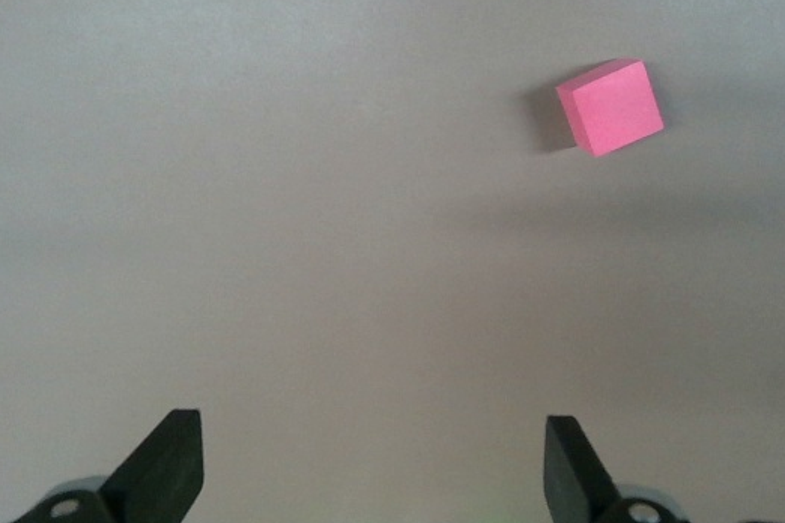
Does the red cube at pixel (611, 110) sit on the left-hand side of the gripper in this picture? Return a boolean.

false

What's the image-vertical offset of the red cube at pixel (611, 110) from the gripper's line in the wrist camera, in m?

0.129 meters up

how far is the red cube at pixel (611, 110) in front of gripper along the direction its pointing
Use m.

roughly 0.315 meters

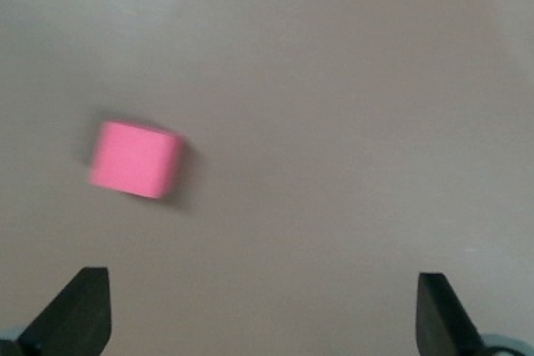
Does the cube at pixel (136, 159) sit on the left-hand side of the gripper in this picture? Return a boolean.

true

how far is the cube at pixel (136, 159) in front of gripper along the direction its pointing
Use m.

roughly 0.309 meters

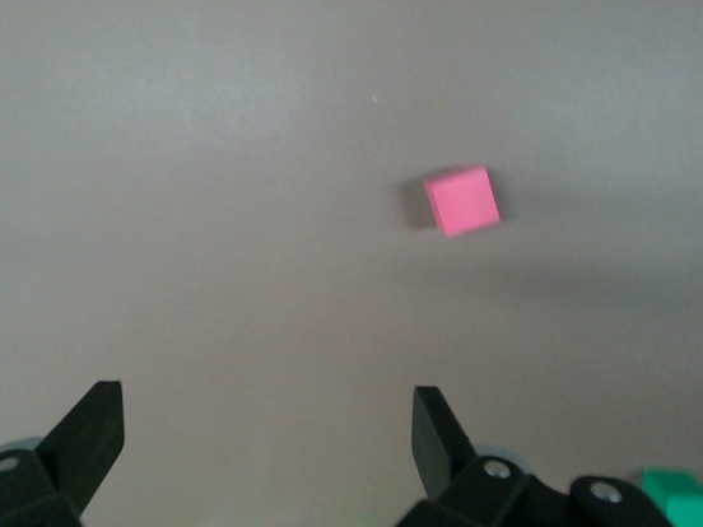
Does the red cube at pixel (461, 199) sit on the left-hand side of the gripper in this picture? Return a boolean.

false

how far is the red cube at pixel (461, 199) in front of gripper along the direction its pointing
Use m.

roughly 0.371 meters

